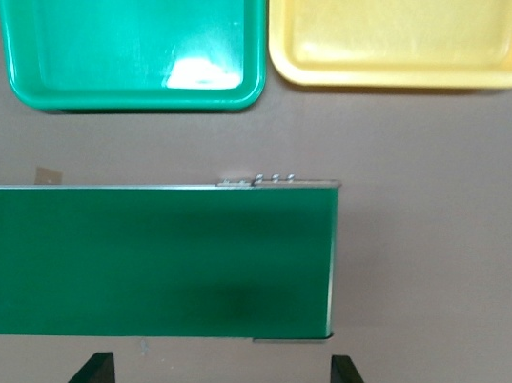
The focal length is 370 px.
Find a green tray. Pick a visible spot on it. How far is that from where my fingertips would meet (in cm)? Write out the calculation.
Where the fingertips would meet: at (225, 364), depth ≈ 16.4 cm
Green tray: at (81, 54), depth ≈ 37.4 cm
Forward = object depth - fingertip depth = 37.4 - 16.4 = 21.0 cm
Right of the fingertips ≈ -16.2 cm
Down from the fingertips ≈ -23.9 cm
Distance = sqrt(forward^2 + right^2 + down^2) = sqrt(21.0^2 + (-16.2)^2 + (-23.9)^2) = 35.7 cm
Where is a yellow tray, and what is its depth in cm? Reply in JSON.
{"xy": [388, 43], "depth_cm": 36.5}
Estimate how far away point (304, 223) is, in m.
0.342
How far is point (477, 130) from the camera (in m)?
0.383
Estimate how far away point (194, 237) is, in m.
0.344
